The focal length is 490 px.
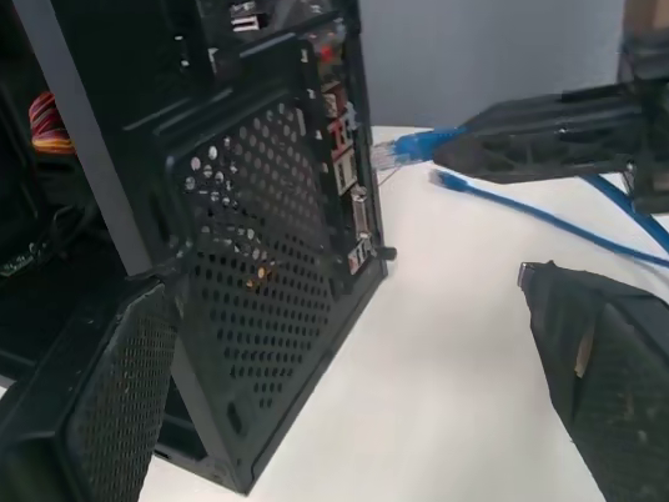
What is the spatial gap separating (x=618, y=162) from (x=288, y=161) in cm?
13.3

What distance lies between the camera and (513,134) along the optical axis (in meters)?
0.178

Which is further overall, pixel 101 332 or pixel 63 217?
pixel 63 217

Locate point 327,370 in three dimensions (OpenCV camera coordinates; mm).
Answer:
(-4, 70, 292)

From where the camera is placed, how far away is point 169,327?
91mm

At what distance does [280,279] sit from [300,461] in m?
0.091

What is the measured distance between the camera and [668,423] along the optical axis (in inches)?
2.49

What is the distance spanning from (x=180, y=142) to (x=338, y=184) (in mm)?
128

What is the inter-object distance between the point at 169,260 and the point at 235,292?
0.139ft

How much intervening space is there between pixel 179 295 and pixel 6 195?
393mm

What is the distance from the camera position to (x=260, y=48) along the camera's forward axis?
19.8cm

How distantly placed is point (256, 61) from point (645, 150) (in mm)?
146

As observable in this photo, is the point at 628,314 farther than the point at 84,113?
No

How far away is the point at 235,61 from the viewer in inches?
7.26

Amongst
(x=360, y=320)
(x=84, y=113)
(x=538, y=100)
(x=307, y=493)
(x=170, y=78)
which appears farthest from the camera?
(x=360, y=320)

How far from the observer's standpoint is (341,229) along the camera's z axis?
11.32 inches

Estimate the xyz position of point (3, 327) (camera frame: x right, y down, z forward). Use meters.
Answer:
(-0.240, 0.056, 0.344)

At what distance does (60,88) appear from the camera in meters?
0.132

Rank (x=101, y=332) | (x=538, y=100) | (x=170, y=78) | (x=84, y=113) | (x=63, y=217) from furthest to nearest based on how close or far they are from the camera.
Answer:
(x=63, y=217), (x=538, y=100), (x=170, y=78), (x=84, y=113), (x=101, y=332)

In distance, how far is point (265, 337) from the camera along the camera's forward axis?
0.228 m

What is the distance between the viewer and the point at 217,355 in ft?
0.647

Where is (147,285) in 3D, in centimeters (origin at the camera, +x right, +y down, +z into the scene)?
(-3.2, 0.6, 8.3)

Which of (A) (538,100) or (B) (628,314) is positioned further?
(A) (538,100)
